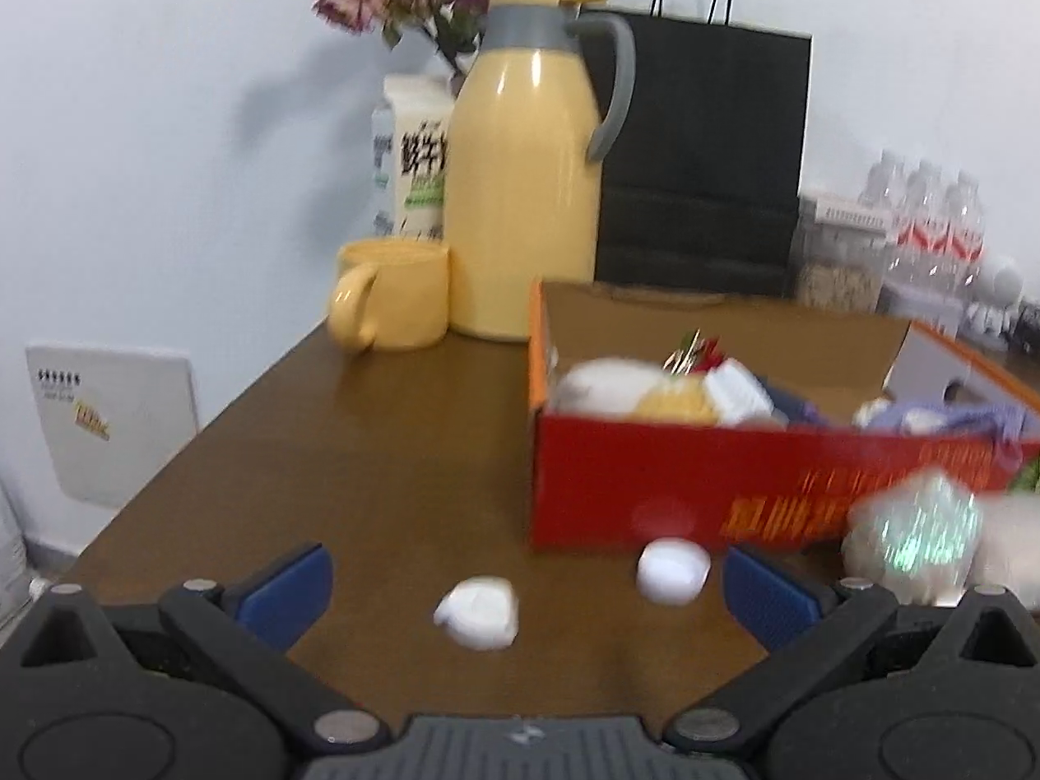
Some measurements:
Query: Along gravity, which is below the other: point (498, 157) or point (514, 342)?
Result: point (514, 342)
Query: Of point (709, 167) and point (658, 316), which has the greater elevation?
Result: point (709, 167)
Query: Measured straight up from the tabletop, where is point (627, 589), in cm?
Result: 0.0
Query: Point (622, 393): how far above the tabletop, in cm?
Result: 4.7
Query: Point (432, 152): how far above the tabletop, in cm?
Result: 15.8
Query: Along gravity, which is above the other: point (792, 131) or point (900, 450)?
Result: point (792, 131)
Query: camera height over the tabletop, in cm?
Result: 17.7
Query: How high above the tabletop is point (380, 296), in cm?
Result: 4.8
